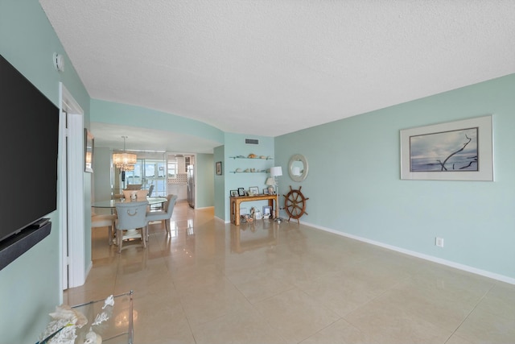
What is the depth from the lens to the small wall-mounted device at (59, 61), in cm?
162.4
